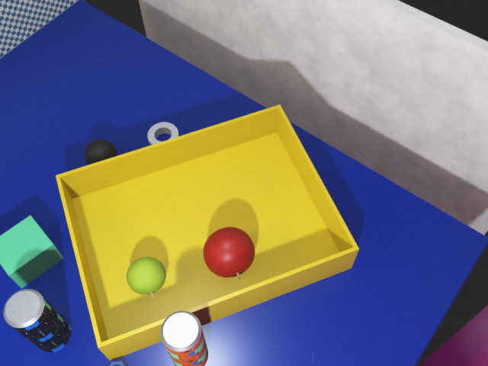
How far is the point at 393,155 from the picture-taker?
1.197m

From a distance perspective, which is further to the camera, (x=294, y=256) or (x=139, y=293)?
(x=294, y=256)

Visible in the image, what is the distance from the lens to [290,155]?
0.978 m

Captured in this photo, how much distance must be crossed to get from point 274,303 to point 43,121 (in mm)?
564

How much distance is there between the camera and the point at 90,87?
1.085 meters

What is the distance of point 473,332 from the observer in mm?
1039

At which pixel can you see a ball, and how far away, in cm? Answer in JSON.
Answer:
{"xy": [99, 151], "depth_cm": 93.7}

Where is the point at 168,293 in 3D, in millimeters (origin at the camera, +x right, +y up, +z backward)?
(-119, -174, -856)

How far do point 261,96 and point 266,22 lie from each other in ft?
0.804

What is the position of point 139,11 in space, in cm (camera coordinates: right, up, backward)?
(-45.2, 74.1, -233.6)

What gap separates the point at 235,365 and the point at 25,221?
40.1cm

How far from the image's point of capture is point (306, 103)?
49.84 inches

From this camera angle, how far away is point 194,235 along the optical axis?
0.908 meters

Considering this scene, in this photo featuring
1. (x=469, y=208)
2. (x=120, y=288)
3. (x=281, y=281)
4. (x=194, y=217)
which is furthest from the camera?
(x=469, y=208)

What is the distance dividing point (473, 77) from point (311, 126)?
46.4cm

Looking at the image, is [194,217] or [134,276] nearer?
[134,276]

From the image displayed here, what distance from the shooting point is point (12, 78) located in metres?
1.099

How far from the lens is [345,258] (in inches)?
32.46
